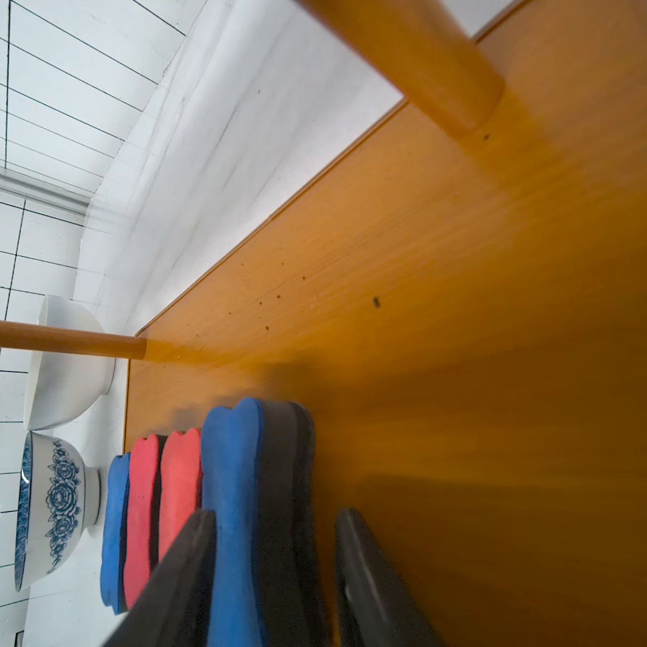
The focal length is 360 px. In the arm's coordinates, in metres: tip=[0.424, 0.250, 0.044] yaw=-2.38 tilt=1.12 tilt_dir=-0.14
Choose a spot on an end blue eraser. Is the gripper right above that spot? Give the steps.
End blue eraser: at (235, 476)
Spot straight below the gripper: (277, 530)
Gap right in the image ~ -0.014 m
Gap up in the image ~ 0.012 m
Image right, in the arm's axes = (cos(yaw), sin(yaw)) = (cos(-2.38), sin(-2.38)) = (-0.724, -0.690)
Image up, in the arm's axes = (-sin(yaw), cos(yaw)) = (0.690, -0.724)
Move = gap right * image right + gap up * image up = -0.014 * (-0.724, -0.690) + 0.012 * (0.690, -0.724) = (0.018, 0.001) m
New position = tip + move = (0.424, 0.250) + (0.018, 0.001) = (0.442, 0.251) m
Distance to move = sqrt(0.018**2 + 0.001**2) = 0.018 m
Lined up (within 0.02 m)? 0.018 < 0.02, so yes
